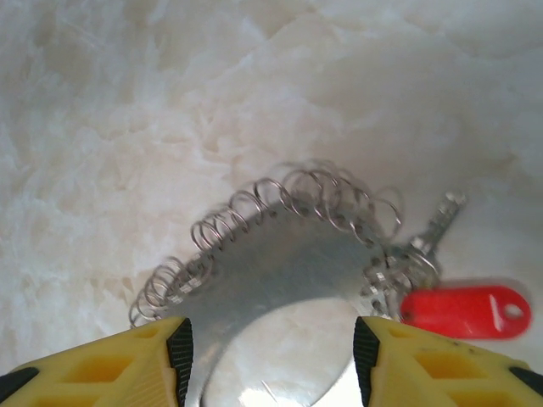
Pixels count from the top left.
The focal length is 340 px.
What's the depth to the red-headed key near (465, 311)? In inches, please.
approximately 5.4in
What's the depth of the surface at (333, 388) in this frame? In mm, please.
approximately 165mm
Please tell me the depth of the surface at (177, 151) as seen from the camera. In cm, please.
approximately 22.6cm
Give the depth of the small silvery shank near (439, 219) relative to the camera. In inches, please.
approximately 5.9in
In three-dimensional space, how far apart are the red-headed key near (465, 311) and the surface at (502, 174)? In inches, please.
approximately 2.4in
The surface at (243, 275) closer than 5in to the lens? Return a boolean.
false
